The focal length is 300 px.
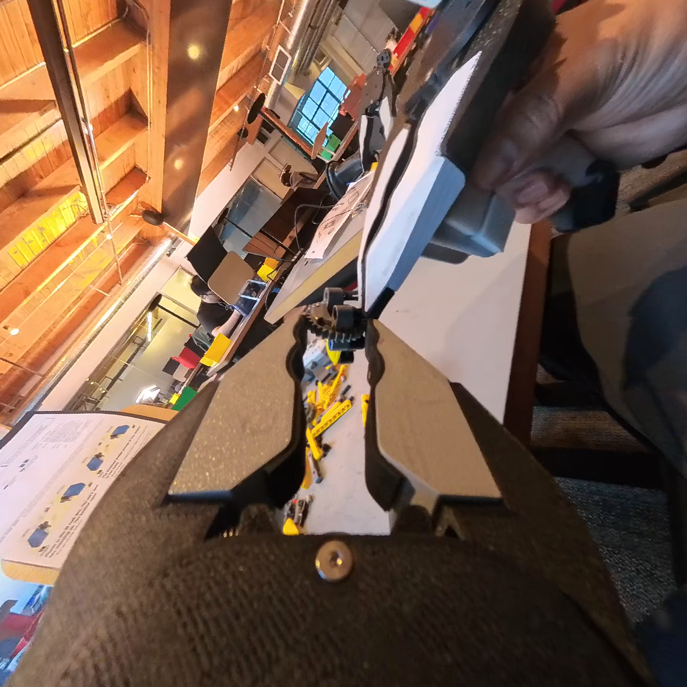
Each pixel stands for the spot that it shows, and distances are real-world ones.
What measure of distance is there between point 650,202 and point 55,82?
4.364 meters

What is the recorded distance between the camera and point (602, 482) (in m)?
0.678

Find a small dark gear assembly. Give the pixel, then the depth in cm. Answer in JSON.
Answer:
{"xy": [338, 324], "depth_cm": 13.2}

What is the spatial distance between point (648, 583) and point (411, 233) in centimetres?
82.8

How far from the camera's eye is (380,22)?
5086 millimetres

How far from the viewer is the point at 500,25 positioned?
10.6 centimetres

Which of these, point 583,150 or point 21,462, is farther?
point 21,462

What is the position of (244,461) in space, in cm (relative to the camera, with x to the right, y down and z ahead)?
(-2.3, 2.7, 6.9)

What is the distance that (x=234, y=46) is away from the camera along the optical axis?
4.756 metres

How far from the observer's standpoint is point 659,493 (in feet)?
1.979

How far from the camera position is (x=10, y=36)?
8.396ft

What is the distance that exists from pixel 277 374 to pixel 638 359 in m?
0.287

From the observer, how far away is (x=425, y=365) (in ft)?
0.331

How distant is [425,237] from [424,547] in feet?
0.349

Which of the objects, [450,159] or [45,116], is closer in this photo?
[450,159]

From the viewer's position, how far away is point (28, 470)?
585 mm

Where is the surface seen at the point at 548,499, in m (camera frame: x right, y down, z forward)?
(0.042, 0.032, 0.063)

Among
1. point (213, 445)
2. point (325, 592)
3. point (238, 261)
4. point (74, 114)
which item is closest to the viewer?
point (325, 592)

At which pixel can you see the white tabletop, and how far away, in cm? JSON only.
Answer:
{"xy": [465, 300], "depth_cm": 30.7}
